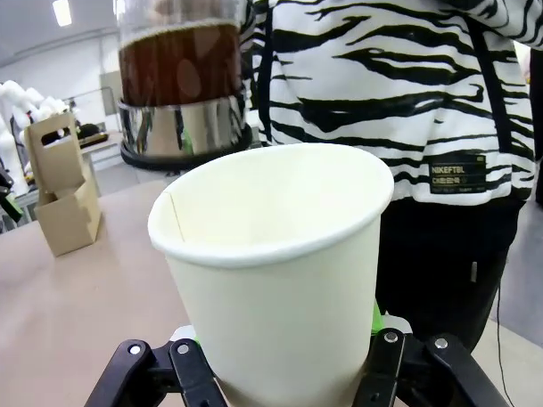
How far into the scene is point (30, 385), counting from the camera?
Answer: 8.3 in
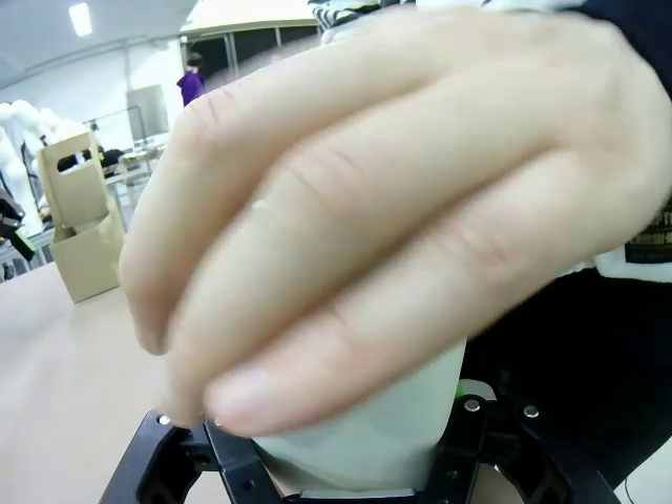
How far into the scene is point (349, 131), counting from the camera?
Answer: 2.7 in
